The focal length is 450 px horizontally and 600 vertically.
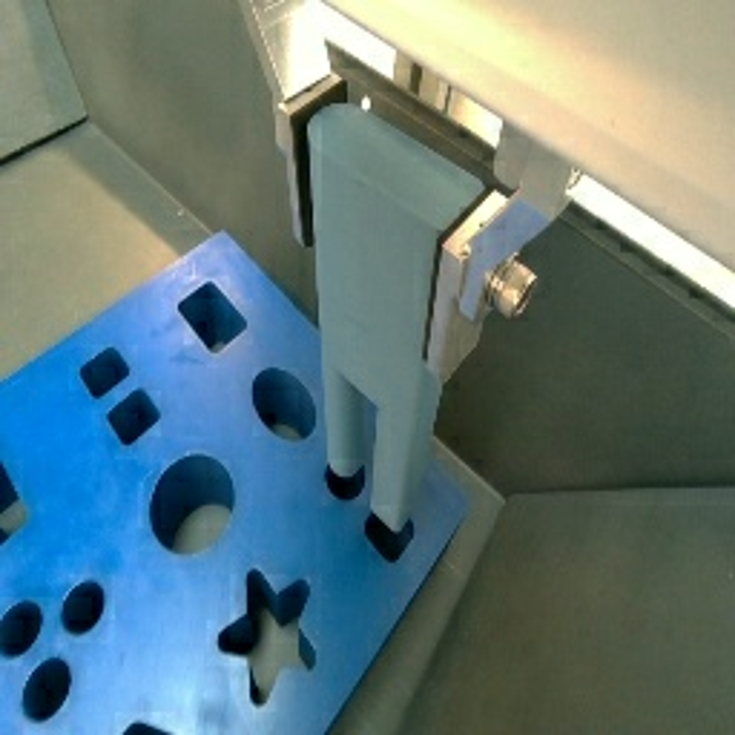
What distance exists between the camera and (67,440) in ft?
0.806

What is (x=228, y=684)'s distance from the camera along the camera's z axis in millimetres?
201

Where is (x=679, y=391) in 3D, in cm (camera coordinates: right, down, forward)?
(16.2, 0.9, 22.5)

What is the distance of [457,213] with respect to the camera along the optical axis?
109mm

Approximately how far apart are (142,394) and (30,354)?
130mm

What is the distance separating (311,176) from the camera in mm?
131

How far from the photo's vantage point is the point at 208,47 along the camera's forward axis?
32.5 centimetres

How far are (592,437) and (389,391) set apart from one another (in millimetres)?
166

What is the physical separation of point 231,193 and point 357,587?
264mm

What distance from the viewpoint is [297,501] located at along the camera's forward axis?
0.800ft

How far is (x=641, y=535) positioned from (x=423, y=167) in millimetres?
200

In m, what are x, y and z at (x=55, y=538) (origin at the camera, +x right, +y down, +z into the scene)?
(-0.152, 0.064, 0.222)

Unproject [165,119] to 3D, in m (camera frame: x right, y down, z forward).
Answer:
(-0.169, -0.162, 0.387)

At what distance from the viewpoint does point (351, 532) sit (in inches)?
9.41

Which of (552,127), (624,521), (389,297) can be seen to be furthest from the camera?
(624,521)

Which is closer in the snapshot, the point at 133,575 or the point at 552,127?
the point at 552,127

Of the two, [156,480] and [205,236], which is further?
[205,236]

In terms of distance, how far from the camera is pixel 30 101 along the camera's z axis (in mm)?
430

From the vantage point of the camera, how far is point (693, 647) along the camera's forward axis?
0.181m

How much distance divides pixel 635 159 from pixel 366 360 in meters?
0.102

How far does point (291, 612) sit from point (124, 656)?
8.3cm

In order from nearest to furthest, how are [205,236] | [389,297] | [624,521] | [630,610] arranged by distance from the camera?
1. [389,297]
2. [630,610]
3. [624,521]
4. [205,236]
